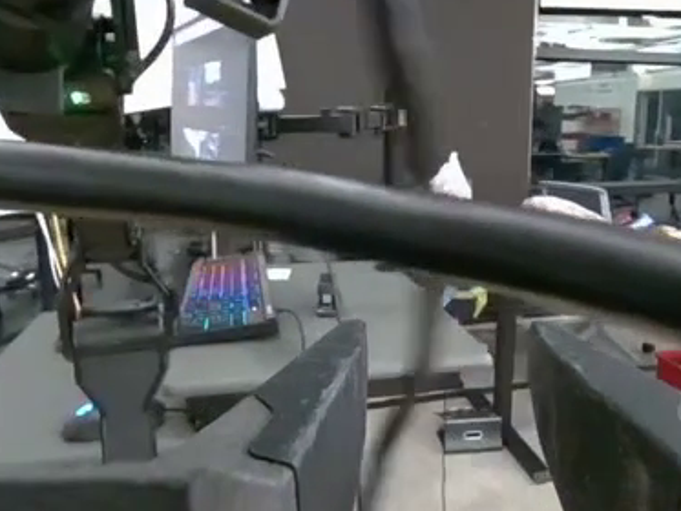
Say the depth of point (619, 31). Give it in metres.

roughly 3.423m

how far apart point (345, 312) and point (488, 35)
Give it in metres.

roughly 2.738m

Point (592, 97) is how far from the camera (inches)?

roughly 138.9in

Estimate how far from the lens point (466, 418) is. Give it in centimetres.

roughly 252.6cm

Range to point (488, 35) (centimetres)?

roughly 328.1cm

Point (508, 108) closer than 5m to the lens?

yes

